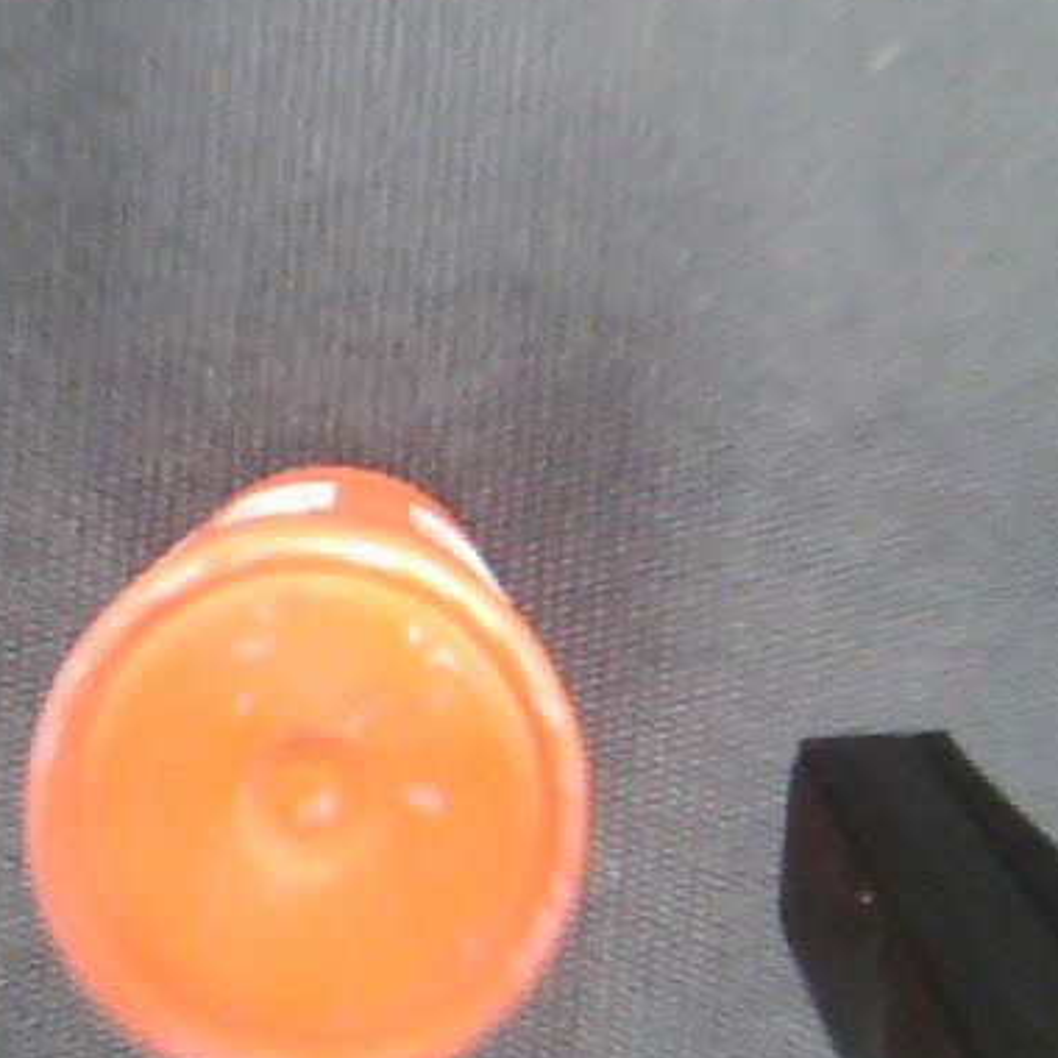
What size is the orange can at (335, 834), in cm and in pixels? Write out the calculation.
True span ≈ 4.8 cm
Edges: (131, 582), (492, 1028)
Apparent span = √((492 - 131)² + (1028 - 582)²) = 574 px
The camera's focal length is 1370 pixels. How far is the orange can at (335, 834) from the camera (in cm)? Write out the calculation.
Depth = focal length · true span / apparent span = 1370 · 4.8 / 574 = 11.5 cm
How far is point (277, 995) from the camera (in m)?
0.114
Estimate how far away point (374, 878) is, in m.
0.114
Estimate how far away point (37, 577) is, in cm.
19.2
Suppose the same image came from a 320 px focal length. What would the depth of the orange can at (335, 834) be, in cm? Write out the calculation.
Depth = focal length · true span / apparent span = 320 · 4.8 / 574 = 2.7 cm
